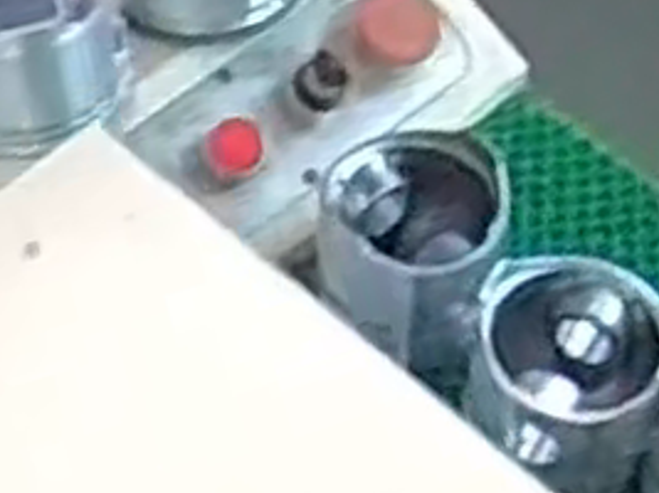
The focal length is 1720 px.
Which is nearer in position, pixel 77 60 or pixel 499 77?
pixel 77 60

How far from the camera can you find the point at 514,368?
2.277ft

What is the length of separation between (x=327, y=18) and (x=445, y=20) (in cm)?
6.6

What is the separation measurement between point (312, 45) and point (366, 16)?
0.03 metres

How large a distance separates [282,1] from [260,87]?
4.7 centimetres

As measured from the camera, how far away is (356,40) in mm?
795

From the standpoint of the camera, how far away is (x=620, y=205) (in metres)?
0.80

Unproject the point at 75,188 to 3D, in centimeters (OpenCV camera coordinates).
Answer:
(-3.6, -0.8, 24.3)

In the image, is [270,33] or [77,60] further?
[270,33]

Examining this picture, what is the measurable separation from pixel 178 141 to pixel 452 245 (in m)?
0.14

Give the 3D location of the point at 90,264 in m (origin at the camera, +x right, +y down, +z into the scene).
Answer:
(-0.033, 0.003, 0.237)

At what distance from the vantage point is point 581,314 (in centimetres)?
69.9

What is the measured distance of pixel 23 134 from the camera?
727 millimetres

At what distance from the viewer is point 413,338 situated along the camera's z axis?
0.74 m

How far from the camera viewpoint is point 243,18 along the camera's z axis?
0.78 meters

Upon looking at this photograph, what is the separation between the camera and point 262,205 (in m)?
0.77

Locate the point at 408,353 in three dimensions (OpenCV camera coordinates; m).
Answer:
(0.033, 0.046, 0.743)

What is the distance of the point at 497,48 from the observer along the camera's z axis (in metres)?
0.83

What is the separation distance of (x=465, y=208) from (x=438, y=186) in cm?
1.6

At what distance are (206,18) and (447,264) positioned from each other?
0.558 feet
